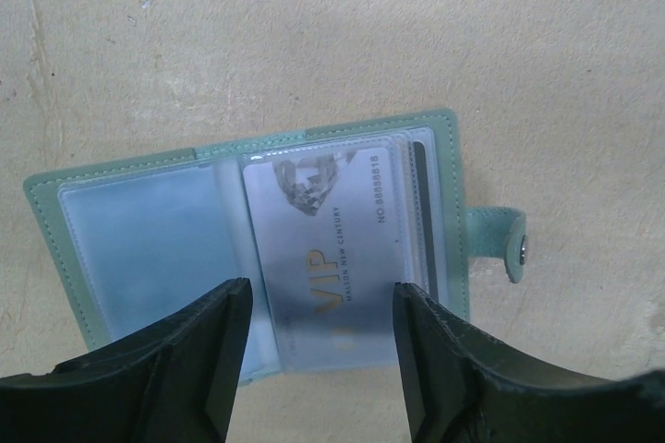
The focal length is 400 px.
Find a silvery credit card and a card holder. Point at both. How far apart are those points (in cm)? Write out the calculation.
Silvery credit card: at (332, 230), depth ≈ 15.2 cm
Card holder: at (44, 197), depth ≈ 13.5 cm
Difference in the image plane ≈ 9.9 cm
Depth difference = 15.2 - 13.5 = 1.7 cm
Total distance = sqrt(difference in the image plane^2 + depth difference^2) = sqrt(9.9^2 + 1.7^2) = 10.0 cm
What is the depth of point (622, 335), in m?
0.181
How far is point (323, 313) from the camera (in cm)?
16.2
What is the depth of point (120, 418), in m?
0.061
